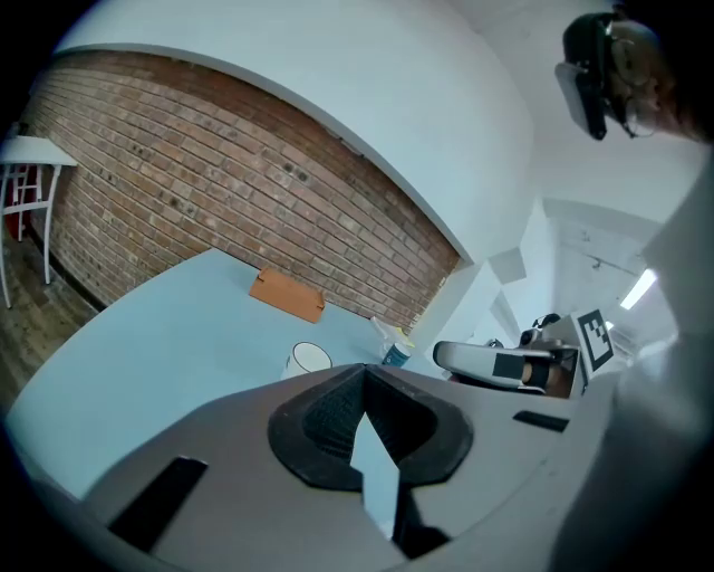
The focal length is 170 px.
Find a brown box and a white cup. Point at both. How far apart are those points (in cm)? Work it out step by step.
Brown box: at (273, 288), depth: about 48.7 cm
White cup: at (308, 358), depth: about 29.0 cm
Gap in the image plane: about 20.9 cm
Depth gap = 48.7 - 29.0 = 19.7 cm
Distance = sqrt(gap in the image plane^2 + depth gap^2) = sqrt(20.9^2 + 19.7^2) = 28.7 cm
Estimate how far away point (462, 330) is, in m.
1.055
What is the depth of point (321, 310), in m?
0.558
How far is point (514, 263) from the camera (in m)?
0.855
